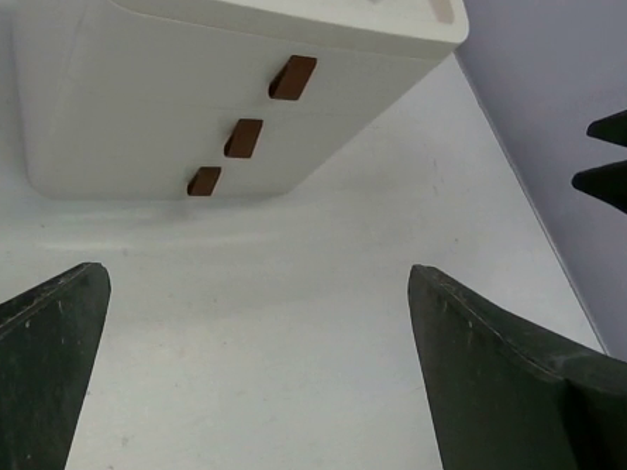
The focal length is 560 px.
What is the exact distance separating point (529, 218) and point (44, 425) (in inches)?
31.28

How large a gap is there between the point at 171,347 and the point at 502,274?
0.454 metres

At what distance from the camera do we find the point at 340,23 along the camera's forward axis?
0.331 metres

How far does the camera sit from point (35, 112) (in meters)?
0.397

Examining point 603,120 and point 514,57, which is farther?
point 514,57

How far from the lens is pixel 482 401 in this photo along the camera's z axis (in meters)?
0.100

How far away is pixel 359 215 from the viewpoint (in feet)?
2.075

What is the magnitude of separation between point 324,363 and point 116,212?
0.778 feet

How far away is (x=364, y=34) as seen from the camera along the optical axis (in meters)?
0.350

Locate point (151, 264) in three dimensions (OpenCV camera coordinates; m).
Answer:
(-0.140, 0.025, 0.471)

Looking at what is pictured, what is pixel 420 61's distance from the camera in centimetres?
40.5

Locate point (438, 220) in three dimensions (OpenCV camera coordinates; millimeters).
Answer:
(156, -18, 703)

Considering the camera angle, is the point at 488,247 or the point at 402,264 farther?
the point at 488,247

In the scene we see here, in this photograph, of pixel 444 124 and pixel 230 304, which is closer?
pixel 230 304

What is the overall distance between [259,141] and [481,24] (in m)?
0.623

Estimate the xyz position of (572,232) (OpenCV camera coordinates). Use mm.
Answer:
(386, -5, 851)

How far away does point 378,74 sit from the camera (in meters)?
0.402

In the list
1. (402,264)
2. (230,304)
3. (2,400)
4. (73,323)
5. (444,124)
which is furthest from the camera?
(444,124)

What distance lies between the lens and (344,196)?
2.070 feet

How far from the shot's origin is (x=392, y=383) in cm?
56.4

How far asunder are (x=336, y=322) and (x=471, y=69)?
1.902ft

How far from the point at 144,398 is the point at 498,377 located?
1.265 ft

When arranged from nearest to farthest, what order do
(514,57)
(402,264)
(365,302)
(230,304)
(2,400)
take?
(2,400), (230,304), (365,302), (402,264), (514,57)
